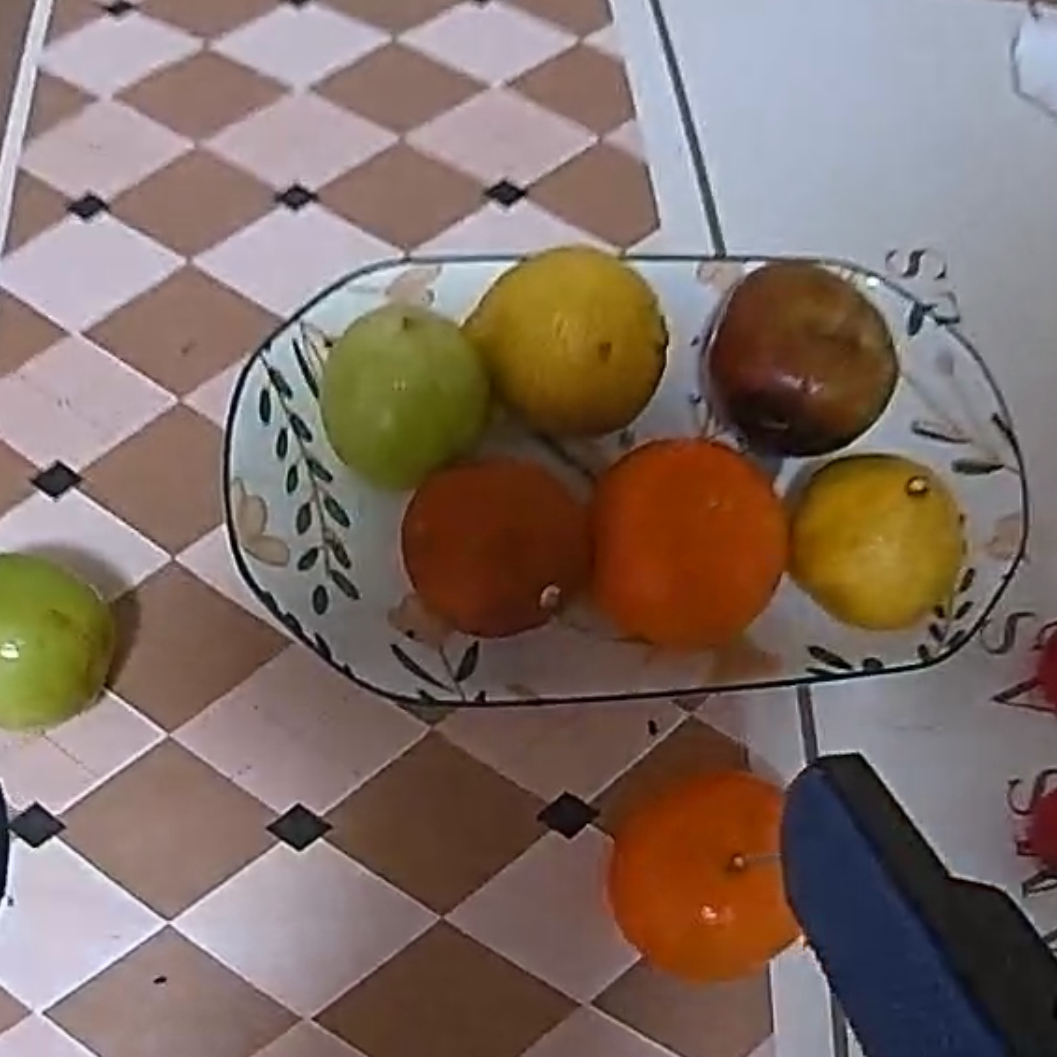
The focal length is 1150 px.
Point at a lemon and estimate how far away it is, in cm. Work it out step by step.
Location: (568, 331)
Endpoints: (506, 273), (641, 407)
Span in the image = √((641 − 506)² + (407 − 273)²) = 190 px
True span ≈ 6.0 cm
Distance = focal length × true span ÷ span in the image = 1150 × 6.0 ÷ 190 = 36.3 cm
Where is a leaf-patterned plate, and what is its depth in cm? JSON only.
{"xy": [309, 523], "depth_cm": 37.1}
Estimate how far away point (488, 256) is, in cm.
40.1
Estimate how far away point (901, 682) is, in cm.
36.2
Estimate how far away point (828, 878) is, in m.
0.102
